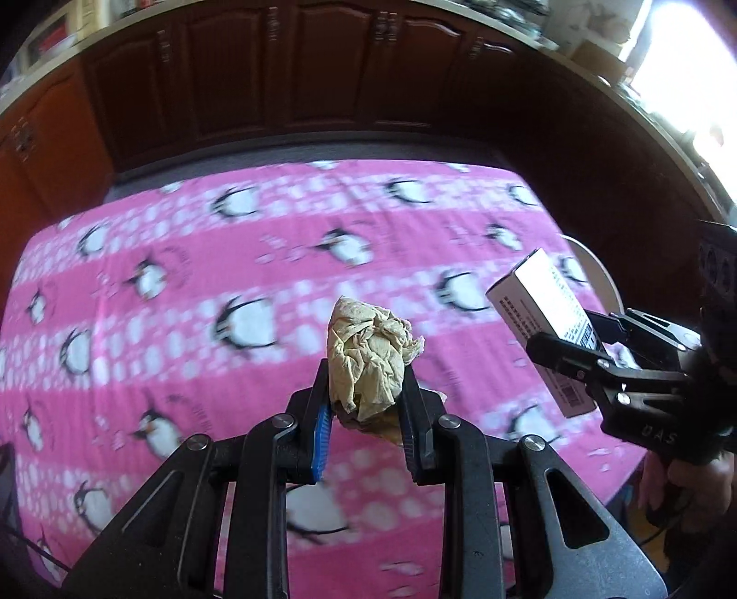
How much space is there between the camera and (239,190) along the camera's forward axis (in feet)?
0.88

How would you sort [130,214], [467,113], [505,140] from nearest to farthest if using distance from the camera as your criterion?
1. [130,214]
2. [467,113]
3. [505,140]

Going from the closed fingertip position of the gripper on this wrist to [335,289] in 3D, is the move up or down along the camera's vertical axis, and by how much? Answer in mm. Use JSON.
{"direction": "up", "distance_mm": 45}

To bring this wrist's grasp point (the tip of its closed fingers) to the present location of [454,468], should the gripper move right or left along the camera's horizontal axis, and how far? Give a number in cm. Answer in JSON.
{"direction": "right", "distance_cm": 2.2}

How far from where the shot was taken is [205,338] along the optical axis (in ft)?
0.64

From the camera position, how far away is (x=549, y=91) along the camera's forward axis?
0.85m

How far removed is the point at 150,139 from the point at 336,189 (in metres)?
1.14

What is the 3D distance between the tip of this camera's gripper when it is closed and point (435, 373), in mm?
105

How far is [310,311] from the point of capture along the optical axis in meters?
0.22

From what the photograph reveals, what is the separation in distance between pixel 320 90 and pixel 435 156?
660mm

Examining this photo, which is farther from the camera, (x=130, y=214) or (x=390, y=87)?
(x=390, y=87)

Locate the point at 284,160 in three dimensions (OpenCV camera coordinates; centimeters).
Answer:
(-34.1, -60.4, 107.7)

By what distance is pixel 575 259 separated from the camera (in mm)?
317

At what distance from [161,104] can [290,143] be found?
624mm

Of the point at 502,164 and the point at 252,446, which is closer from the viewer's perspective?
the point at 252,446

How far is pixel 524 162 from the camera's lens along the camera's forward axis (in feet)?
3.91

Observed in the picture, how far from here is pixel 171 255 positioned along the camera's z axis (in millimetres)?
221

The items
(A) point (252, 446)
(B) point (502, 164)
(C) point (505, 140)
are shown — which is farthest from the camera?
(B) point (502, 164)

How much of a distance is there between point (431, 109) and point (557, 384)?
54.65 inches

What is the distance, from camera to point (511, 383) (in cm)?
22.2

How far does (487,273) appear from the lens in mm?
273

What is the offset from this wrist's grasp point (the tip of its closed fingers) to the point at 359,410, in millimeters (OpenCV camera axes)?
(-1, 3, -35)

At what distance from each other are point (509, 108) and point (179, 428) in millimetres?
1753

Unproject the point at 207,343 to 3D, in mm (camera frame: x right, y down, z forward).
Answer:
(-121, 33, 194)

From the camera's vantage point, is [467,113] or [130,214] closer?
[130,214]

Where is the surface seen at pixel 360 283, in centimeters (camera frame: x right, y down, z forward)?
(-0.3, -1.6, 24.2)

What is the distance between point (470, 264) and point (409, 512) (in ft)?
0.76
